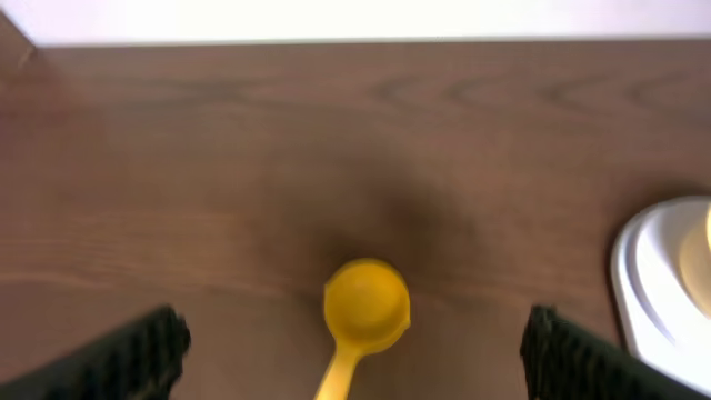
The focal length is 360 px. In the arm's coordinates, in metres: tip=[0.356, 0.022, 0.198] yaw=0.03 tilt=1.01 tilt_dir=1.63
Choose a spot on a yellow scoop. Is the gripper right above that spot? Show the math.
Yellow scoop: at (367, 300)
Where the gripper would land: (368, 388)
Error right in the image ≈ 0.000 m
Error up in the image ≈ 0.060 m
Image right, in the arm's axes = (cos(yaw), sin(yaw)) = (cos(0.03), sin(0.03)) = (1.000, 0.030)
Image up, in the arm's axes = (-sin(yaw), cos(yaw)) = (-0.030, 1.000)
Move = error right * image right + error up * image up = 0.000 * (1.000, 0.030) + 0.060 * (-0.030, 1.000) = (-0.002, 0.060) m
New position = tip + move = (0.356, 0.022) + (-0.002, 0.060) = (0.354, 0.082) m
Distance to move = sqrt((-0.002)^2 + 0.060^2) = 0.060 m
Lined up (within 0.02 m)? 0.060 >= 0.02, so no
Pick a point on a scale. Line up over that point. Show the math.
Scale: at (664, 322)
Where the gripper would land: (368, 388)
Error right in the image ≈ 0.207 m
Error up in the image ≈ 0.038 m
Image right, in the arm's axes = (cos(yaw), sin(yaw)) = (cos(0.03), sin(0.03)) = (1.000, 0.030)
Image up, in the arm's axes = (-sin(yaw), cos(yaw)) = (-0.030, 1.000)
Move = error right * image right + error up * image up = 0.207 * (1.000, 0.030) + 0.038 * (-0.030, 1.000) = (0.206, 0.044) m
New position = tip + move = (0.356, 0.022) + (0.206, 0.044) = (0.562, 0.066) m
Distance to move = sqrt(0.206^2 + 0.044^2) = 0.211 m
Lined up before moving (within 0.02 m)? 0.211 >= 0.02, so no
